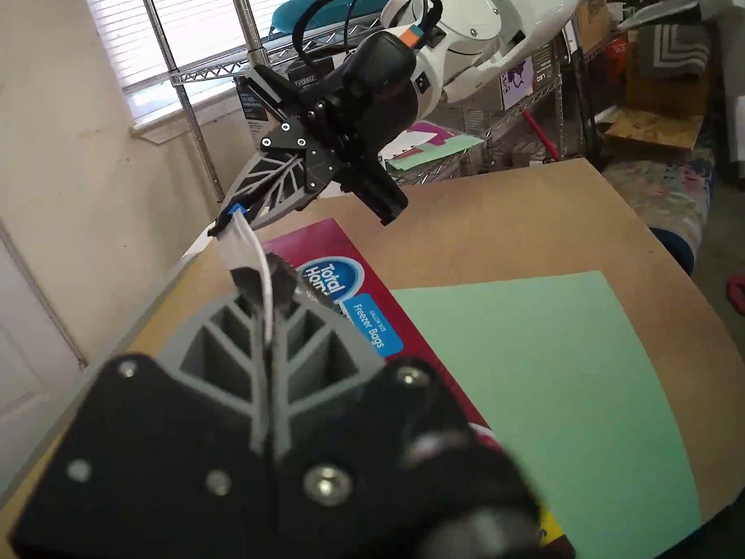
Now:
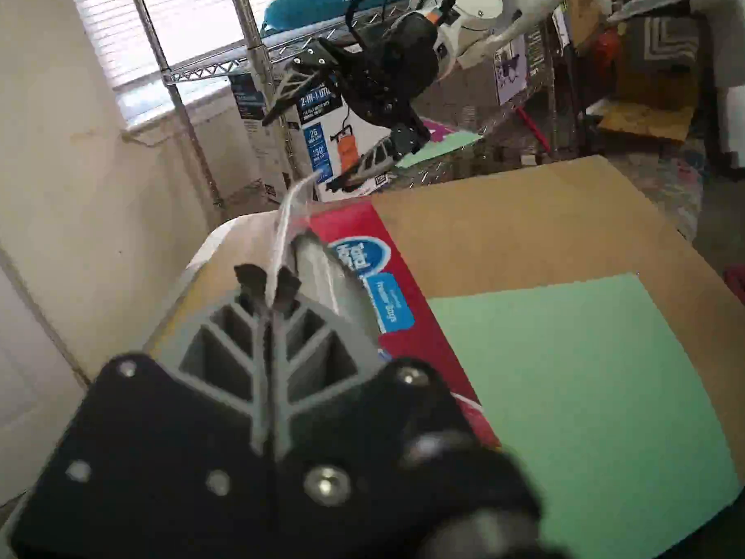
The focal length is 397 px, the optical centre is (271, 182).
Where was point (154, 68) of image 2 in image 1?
[163, 68]
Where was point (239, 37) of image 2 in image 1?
[242, 40]
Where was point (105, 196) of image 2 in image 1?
[113, 192]
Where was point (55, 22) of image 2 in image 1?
[67, 23]
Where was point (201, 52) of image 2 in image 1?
[208, 54]
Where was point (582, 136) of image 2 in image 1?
[590, 143]
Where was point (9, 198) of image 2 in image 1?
[20, 191]
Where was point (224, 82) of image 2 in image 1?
[231, 84]
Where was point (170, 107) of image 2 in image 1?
[178, 107]
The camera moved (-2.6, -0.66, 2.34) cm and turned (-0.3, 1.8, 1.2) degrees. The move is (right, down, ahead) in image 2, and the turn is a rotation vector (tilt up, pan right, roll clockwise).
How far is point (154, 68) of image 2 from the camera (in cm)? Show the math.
Match in image 1: (163, 68)
Lens distortion: small
Without the rotation = (163, 68) rotated by (0.3, -1.8, -1.2) degrees = (147, 67)
Shift in x = 147 − 154 = -7 px, too small to triangulate
Depth ≈ 109.1 cm
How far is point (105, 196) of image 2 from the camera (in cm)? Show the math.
Match in image 1: (113, 192)
Lens distortion: small
Without the rotation = (113, 192) rotated by (0.3, -1.8, -1.2) degrees = (99, 194)
Shift in x = 99 − 105 = -6 px, too small to triangulate
Depth ≈ 100.5 cm
